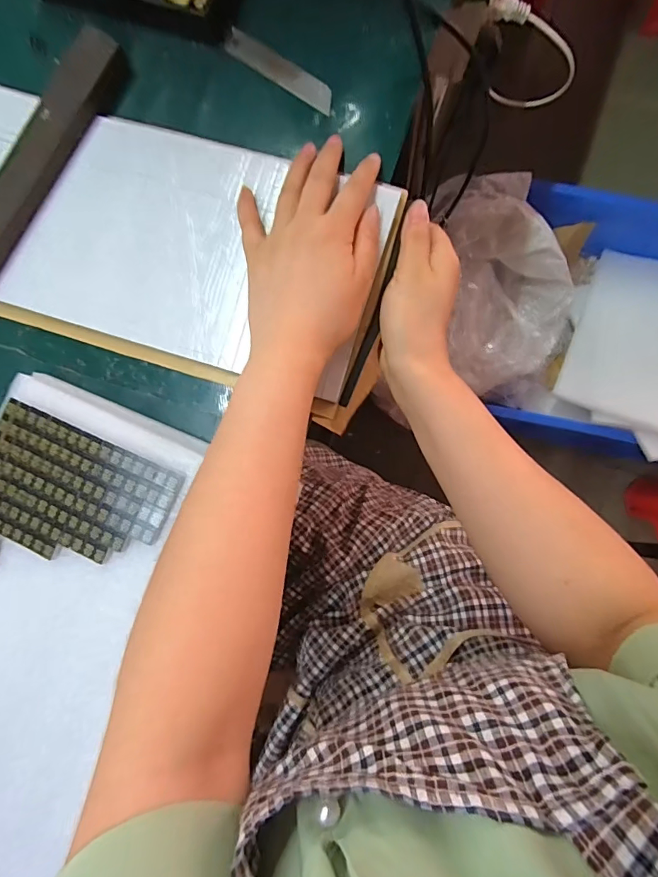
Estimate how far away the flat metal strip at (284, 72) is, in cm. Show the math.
Opposite edges: (226, 37), (331, 103)
Actual size ≈ 8.9 cm
Size in the image = √((331 − 226)² + (103 − 37)²) = 124 px
Focal length ≈ 460 px
Depth = focal length × actual size / size in the image = 460 × 8.9 / 124 = 33.0 cm
